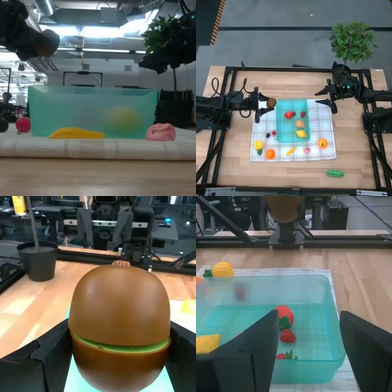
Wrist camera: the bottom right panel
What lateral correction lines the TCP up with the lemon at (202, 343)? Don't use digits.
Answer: fourteen centimetres left
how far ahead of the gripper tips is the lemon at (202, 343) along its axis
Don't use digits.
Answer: twelve centimetres
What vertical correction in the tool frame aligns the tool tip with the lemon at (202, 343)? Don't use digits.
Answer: ten centimetres down
